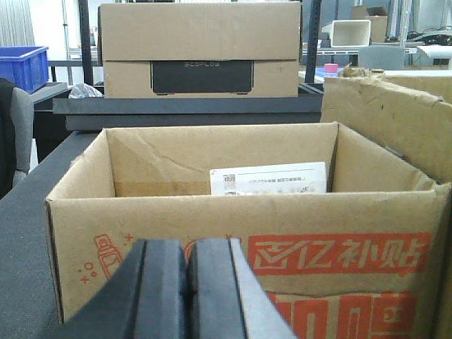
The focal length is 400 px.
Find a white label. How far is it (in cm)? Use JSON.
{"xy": [269, 178], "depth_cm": 34.6}
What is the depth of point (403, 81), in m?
0.383
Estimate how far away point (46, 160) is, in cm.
79.0
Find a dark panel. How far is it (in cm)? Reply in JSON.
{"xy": [202, 78], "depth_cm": 96.3}
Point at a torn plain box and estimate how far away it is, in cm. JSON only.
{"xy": [398, 119], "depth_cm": 28.6}
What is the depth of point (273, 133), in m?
0.360
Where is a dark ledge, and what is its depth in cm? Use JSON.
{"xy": [189, 111], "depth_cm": 95.0}
